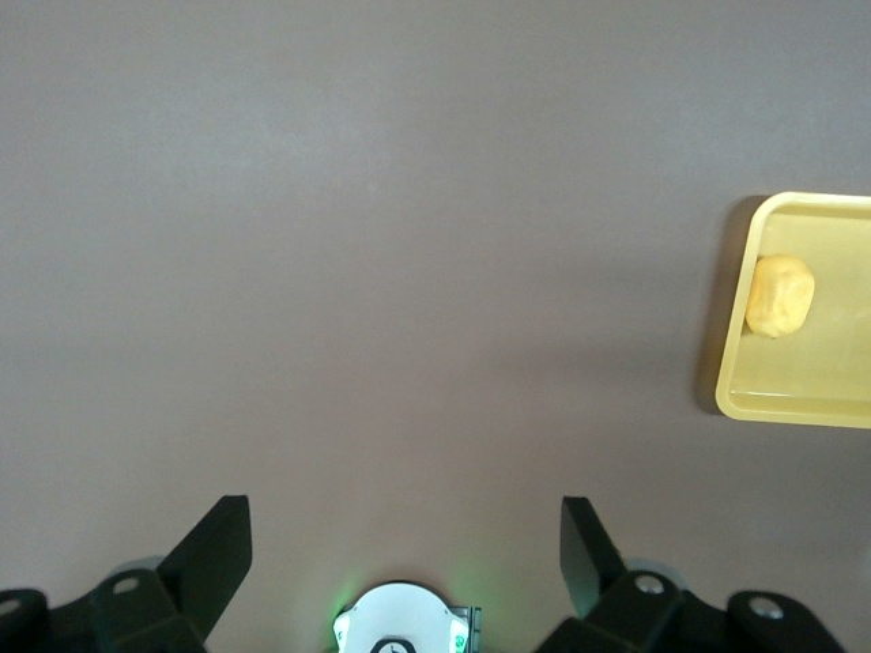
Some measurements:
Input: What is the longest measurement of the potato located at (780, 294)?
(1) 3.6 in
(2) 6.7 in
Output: 1
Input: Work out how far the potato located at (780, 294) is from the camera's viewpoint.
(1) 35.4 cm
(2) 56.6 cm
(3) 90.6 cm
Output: 2
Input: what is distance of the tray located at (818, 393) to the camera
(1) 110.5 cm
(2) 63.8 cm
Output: 2
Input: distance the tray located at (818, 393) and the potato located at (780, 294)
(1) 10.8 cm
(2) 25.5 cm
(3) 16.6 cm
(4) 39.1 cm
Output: 3
